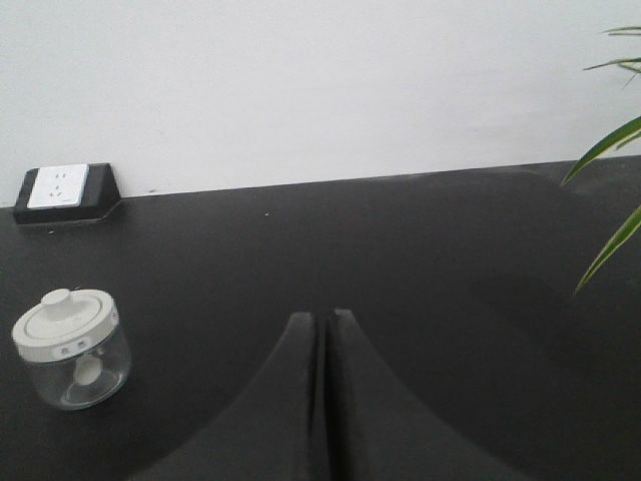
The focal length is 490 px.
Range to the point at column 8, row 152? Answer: 869 mm
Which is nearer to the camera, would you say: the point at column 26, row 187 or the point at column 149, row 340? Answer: The point at column 149, row 340
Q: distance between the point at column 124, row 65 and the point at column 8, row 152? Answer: 273 mm
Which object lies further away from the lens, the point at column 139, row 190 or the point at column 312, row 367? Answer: The point at column 139, row 190
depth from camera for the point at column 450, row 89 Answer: 825 mm
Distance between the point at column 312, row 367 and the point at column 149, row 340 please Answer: 463 mm
